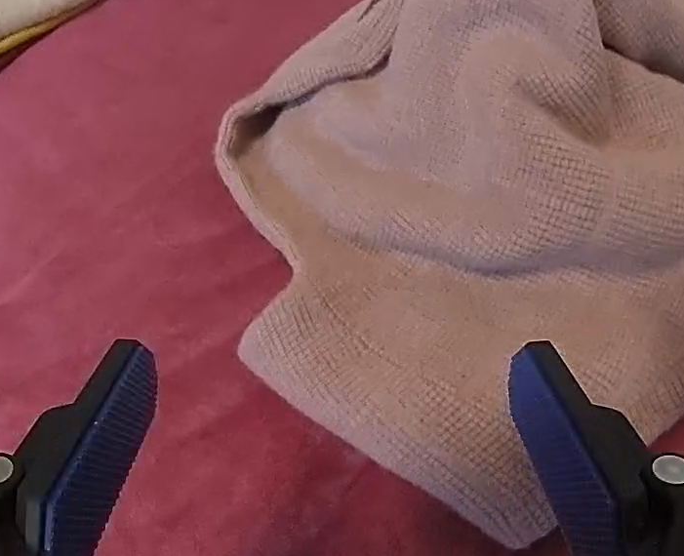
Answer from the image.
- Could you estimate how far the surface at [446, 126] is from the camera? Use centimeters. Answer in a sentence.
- Seen from the camera, the surface at [446, 126] lies at a depth of 27 centimeters.
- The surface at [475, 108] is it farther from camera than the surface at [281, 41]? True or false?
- false
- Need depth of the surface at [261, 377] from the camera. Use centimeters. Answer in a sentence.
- The camera is separated from the surface at [261, 377] by 25 centimeters.
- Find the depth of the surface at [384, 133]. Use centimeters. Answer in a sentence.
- From the lens, the surface at [384, 133] is about 29 centimeters away.
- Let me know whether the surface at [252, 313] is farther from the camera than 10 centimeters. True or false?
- true
